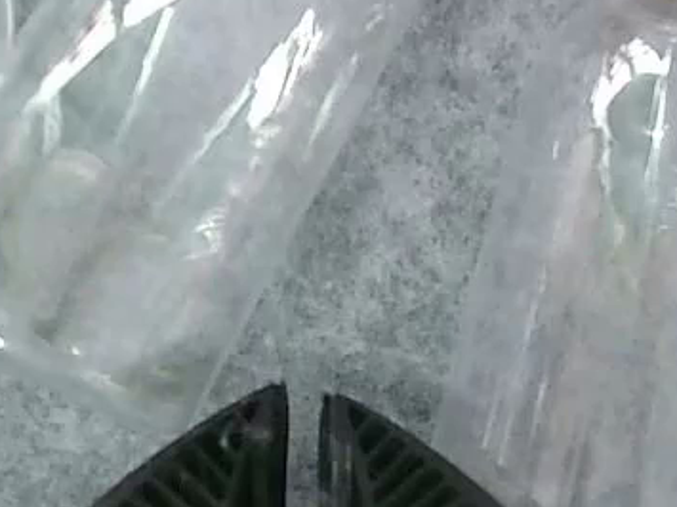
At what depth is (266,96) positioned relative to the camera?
5.48 inches

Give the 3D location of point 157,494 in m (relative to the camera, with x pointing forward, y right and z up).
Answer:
(0.101, -0.021, -0.028)

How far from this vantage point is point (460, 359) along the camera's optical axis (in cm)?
14.0

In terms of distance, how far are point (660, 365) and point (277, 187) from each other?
7.1 cm

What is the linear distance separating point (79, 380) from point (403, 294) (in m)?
0.052

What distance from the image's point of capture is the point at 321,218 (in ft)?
0.456

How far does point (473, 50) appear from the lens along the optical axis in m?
0.145

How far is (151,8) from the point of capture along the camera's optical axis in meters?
0.138

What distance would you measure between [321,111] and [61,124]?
40 mm

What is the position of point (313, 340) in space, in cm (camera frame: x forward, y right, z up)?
(13.7, -0.4, -1.4)

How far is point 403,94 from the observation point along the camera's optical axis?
143 mm

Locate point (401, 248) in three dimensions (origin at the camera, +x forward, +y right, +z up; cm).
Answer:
(14.0, 1.0, 0.1)

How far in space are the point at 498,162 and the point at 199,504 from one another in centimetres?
7.6

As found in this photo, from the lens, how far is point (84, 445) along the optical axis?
0.426ft

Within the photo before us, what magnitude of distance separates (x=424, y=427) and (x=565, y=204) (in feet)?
0.147

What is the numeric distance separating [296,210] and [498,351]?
0.041 meters

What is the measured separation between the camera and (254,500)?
11.1cm

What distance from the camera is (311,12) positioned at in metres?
0.142
